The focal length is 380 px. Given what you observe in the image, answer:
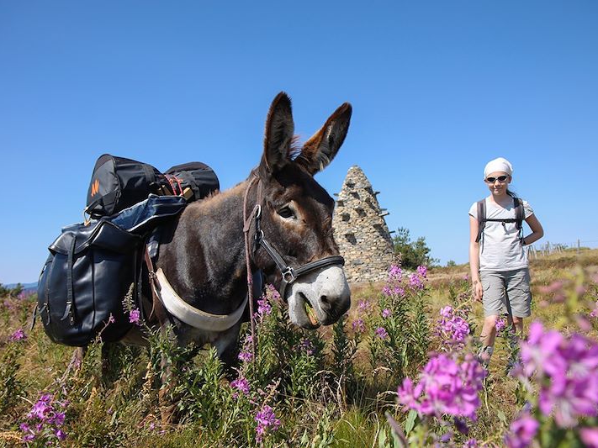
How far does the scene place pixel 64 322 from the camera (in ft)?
10.7

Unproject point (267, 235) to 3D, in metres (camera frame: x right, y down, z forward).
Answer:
(-0.24, 0.09, 2.90)

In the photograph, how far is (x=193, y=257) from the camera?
10.4 feet

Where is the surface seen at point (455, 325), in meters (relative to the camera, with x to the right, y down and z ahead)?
(0.89, 0.58, 2.14)

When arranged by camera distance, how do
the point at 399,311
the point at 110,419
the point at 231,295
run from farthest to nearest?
the point at 399,311 > the point at 231,295 > the point at 110,419

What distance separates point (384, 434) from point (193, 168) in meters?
3.89

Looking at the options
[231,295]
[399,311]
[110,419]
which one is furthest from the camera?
[399,311]

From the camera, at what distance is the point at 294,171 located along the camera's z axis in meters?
3.03

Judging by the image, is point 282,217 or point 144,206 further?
point 144,206

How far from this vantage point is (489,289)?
14.4ft

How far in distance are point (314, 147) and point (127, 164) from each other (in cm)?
196

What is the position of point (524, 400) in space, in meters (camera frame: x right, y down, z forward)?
(1.21, 0.95, 1.99)

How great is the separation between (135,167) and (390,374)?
11.3 ft

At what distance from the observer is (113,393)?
304cm

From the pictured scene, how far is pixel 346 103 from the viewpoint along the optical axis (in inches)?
128

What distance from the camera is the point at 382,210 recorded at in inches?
1217

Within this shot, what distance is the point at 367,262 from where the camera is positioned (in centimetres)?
2849

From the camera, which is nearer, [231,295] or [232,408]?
[232,408]

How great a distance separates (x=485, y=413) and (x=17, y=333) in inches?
150

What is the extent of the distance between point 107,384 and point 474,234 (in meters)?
4.41

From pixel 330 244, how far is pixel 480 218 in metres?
2.65

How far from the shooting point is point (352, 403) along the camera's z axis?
339 centimetres
